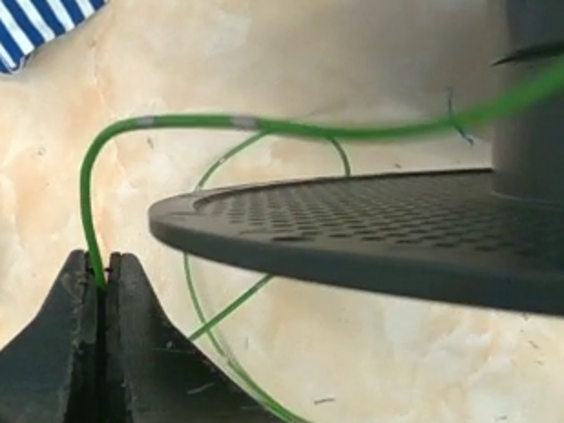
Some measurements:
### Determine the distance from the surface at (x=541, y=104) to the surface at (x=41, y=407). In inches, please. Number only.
3.5

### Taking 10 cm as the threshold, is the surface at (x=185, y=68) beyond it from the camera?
yep

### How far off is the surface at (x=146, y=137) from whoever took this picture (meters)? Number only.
0.296

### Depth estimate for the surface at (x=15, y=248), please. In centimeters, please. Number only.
32.2

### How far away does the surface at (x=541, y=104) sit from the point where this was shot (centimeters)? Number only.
12.9

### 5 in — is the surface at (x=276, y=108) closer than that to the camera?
nope

